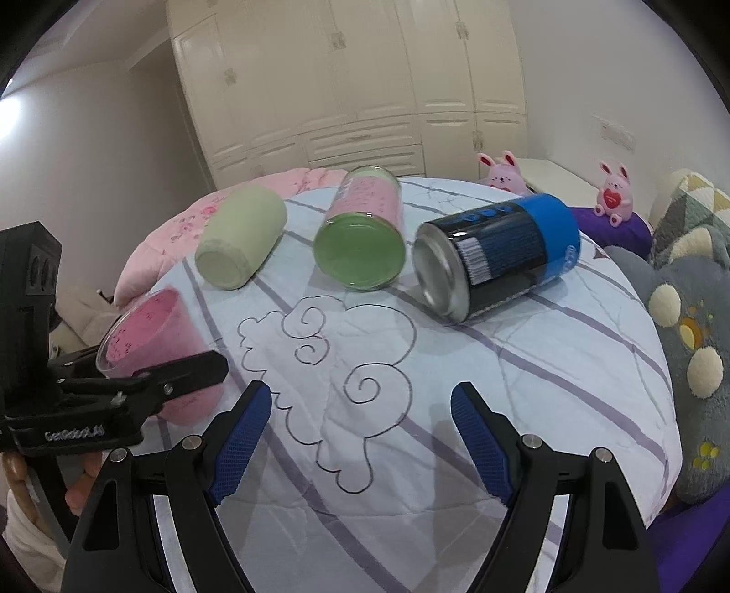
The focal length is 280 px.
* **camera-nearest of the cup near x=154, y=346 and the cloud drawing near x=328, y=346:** The cup.
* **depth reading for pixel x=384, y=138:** 1.62 m.
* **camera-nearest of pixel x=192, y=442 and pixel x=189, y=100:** Pixel x=192, y=442.
